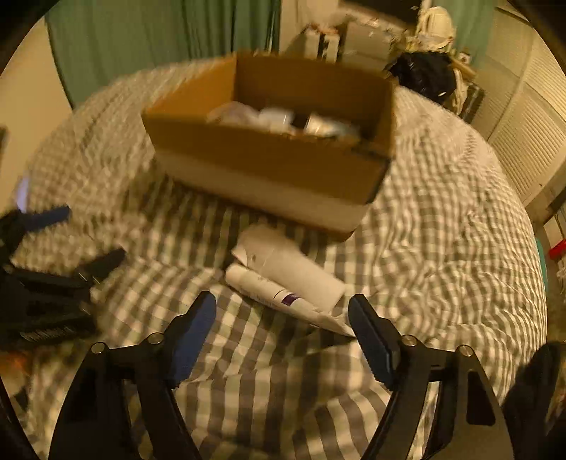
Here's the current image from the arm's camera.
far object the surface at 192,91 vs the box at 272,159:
the surface at 192,91
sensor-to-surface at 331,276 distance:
0.17m
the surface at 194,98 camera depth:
0.20m
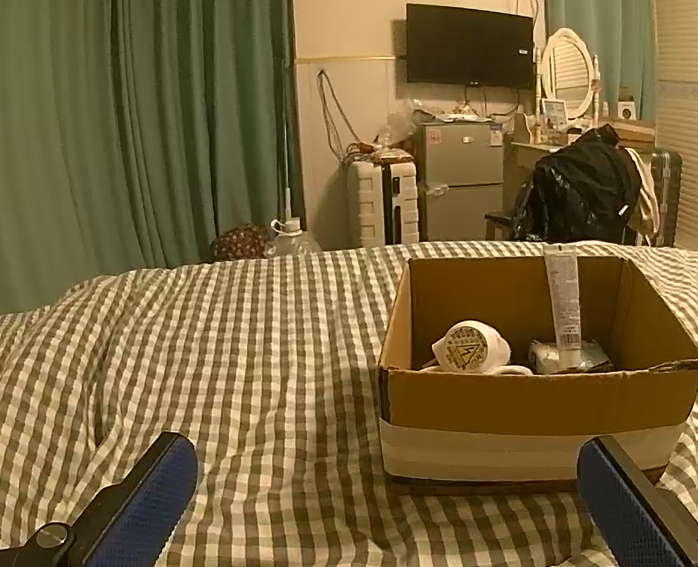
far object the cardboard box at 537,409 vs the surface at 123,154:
the surface at 123,154
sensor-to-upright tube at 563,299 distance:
0.39m
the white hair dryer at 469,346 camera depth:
0.32m
